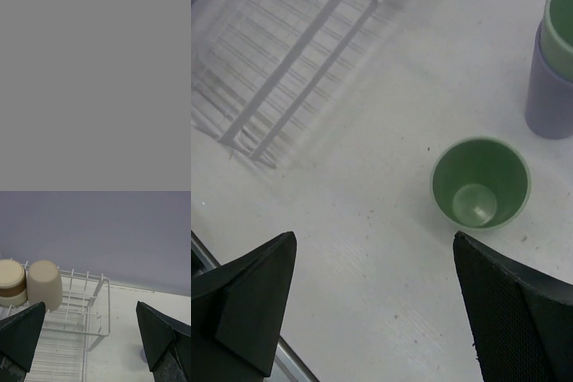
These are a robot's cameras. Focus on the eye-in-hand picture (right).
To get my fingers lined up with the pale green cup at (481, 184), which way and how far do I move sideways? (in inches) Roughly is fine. Right: 5in
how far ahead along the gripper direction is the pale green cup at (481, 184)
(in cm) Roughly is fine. 15cm
